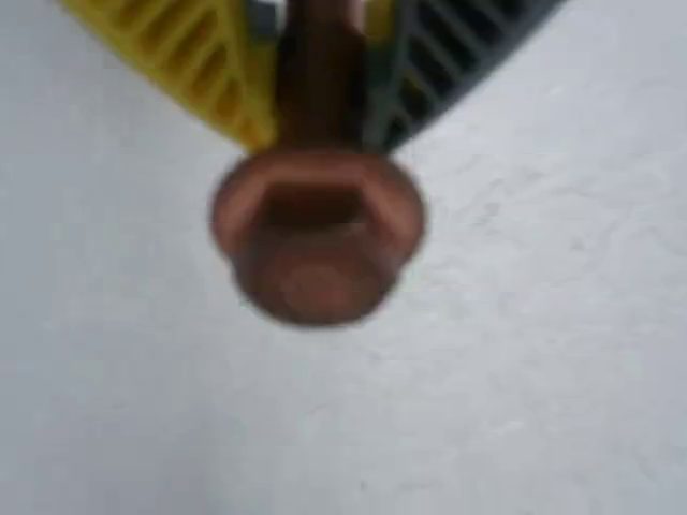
[request] Need depth of pixel [609, 449] from the camera.
[reply] The depth at pixel [609, 449] is 26.8 centimetres.
[request] Need depth of pixel [531, 146] from the camera.
[reply] The depth at pixel [531, 146] is 28.4 centimetres.
[request] Need depth of pixel [620, 86] from the camera.
[reply] The depth at pixel [620, 86] is 27.8 centimetres.
